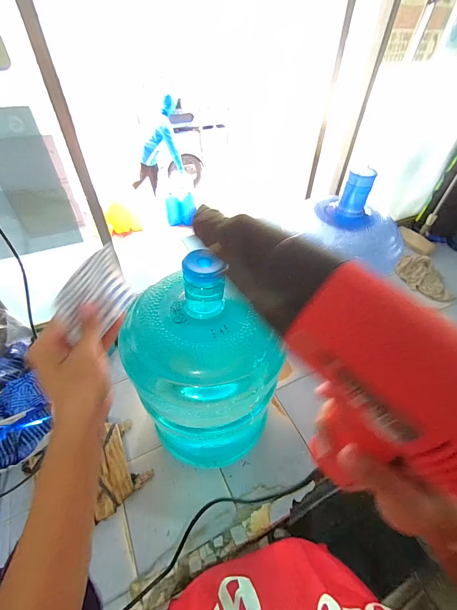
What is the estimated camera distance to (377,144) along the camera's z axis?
1.195 meters

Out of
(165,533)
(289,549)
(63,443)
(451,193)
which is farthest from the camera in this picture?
(451,193)

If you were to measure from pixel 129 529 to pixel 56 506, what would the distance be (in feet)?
1.249

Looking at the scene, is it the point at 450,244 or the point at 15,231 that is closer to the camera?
the point at 15,231

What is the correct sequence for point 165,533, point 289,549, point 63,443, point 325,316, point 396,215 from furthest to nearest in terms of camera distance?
point 396,215 > point 165,533 > point 289,549 > point 63,443 > point 325,316

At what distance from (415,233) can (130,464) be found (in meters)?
1.435

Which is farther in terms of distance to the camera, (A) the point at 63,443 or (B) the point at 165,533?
(B) the point at 165,533

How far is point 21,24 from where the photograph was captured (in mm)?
450

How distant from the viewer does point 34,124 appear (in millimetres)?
534

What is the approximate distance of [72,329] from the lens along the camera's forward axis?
0.942 feet

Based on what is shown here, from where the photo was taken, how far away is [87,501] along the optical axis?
0.277 meters

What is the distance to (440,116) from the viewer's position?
111.3 centimetres

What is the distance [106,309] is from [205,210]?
0.639 ft

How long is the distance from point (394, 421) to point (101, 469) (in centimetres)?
64.4

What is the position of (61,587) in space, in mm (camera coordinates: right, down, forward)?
(-155, 262, 259)

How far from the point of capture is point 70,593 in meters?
0.263

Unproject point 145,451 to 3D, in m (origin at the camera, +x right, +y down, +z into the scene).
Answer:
(-0.195, 0.346, 0.658)

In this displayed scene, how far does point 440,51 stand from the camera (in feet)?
2.954

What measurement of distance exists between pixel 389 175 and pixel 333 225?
38.38 inches

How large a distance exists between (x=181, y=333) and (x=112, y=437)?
1.397 feet

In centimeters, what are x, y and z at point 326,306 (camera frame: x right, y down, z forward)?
(5.0, 0.1, 14.4)

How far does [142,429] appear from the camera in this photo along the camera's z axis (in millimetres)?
685

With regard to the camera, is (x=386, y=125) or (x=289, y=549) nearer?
(x=289, y=549)
